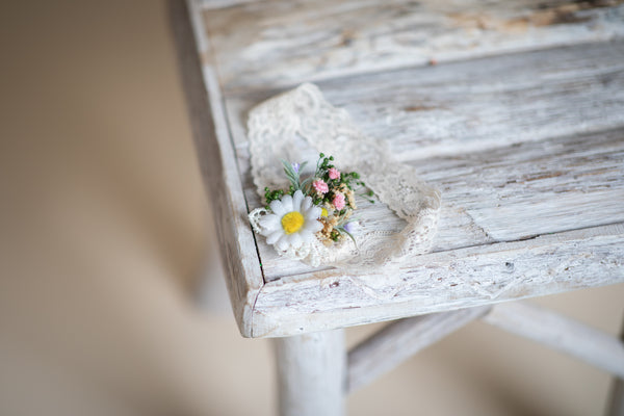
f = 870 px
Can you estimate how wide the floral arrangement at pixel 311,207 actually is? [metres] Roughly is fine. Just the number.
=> 0.08
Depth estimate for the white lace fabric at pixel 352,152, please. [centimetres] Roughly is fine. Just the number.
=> 67
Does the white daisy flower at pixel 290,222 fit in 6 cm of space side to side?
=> Yes.
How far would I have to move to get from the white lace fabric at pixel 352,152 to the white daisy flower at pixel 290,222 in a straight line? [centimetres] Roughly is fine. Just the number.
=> 11
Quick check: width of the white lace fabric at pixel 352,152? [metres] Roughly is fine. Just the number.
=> 0.11
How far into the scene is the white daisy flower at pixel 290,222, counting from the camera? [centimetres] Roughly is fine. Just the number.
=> 59
